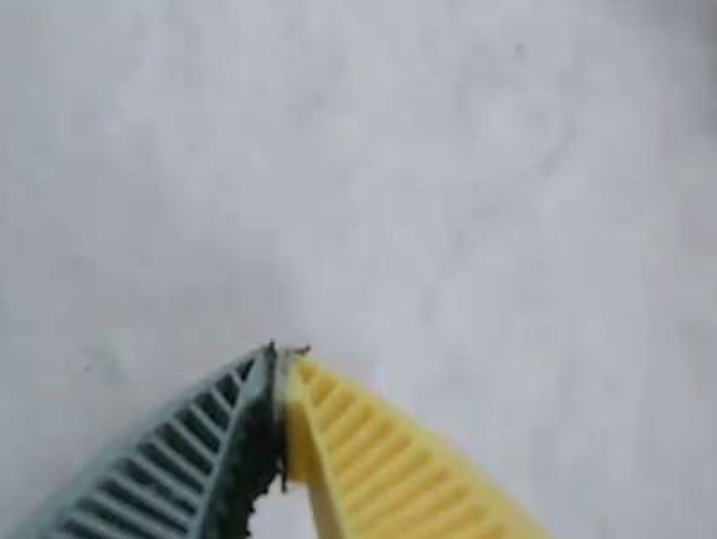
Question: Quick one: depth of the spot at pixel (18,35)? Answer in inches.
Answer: 6.6 in

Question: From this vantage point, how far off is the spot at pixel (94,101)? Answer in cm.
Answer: 16.4 cm

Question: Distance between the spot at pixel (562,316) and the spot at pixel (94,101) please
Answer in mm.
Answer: 103 mm

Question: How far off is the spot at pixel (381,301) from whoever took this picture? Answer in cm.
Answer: 15.7 cm

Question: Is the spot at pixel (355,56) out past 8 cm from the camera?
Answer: yes

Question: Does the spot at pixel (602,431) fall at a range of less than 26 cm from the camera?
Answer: yes

